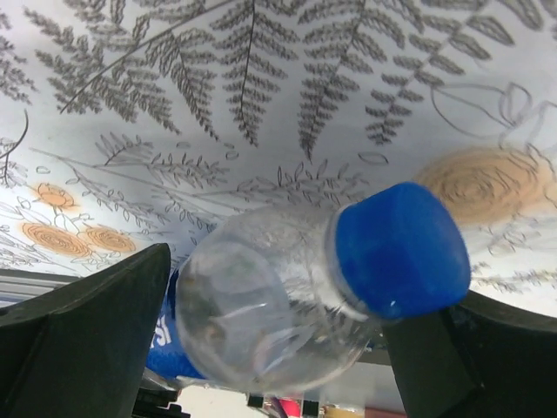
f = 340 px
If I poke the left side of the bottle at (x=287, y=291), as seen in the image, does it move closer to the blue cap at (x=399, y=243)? Yes.
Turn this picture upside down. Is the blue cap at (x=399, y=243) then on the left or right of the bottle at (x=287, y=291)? Left.
